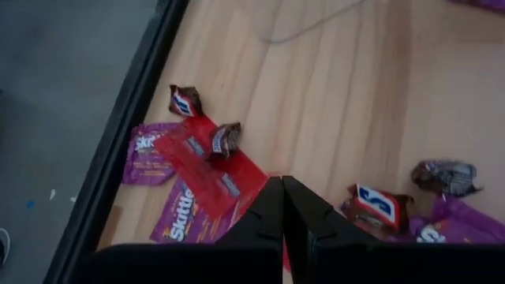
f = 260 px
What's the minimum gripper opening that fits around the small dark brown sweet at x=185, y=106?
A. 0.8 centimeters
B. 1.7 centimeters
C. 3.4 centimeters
C

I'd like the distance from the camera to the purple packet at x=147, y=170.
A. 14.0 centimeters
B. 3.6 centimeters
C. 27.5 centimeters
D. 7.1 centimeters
C

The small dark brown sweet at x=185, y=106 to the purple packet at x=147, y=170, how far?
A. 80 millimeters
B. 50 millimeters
A

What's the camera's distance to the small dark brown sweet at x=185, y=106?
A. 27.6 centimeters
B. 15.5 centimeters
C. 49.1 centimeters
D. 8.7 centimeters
A

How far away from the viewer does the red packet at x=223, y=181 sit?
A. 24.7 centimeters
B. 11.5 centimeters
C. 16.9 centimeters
A

